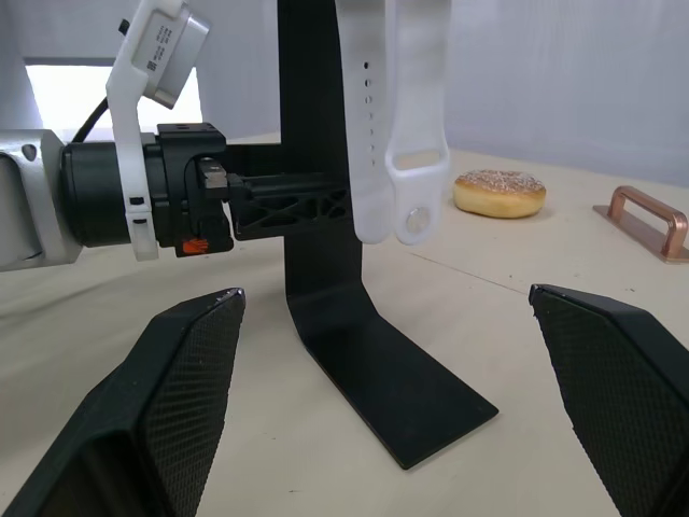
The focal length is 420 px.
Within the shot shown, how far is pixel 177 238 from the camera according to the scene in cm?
18.3

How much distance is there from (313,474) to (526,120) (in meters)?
0.806

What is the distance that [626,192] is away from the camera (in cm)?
40.6

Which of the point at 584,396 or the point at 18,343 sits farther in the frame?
the point at 18,343

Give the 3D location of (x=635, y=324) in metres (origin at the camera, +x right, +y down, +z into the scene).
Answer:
(0.050, 0.012, 0.071)

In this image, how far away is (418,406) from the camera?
0.193m

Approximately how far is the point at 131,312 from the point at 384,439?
0.583ft

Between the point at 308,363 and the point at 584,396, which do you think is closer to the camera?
the point at 584,396

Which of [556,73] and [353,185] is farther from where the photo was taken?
[556,73]

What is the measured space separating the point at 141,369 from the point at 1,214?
0.135 metres

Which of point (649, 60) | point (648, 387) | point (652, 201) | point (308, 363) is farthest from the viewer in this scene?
point (649, 60)

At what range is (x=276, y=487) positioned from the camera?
0.158 m

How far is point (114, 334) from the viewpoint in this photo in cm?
24.0

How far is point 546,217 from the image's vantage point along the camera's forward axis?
0.435 meters

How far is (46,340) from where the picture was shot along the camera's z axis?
235 millimetres

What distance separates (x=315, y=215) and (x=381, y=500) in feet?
0.409

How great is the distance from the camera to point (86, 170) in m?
0.168

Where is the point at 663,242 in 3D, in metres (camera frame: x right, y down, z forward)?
(0.264, -0.011, 0.344)

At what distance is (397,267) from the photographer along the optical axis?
32.4 cm

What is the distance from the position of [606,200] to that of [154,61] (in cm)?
49.4

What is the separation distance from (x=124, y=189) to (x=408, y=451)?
0.156 m

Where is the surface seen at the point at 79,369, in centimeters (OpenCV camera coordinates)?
(-13.5, 5.8, 21.1)

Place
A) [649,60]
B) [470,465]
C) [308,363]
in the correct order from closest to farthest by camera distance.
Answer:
[470,465], [308,363], [649,60]
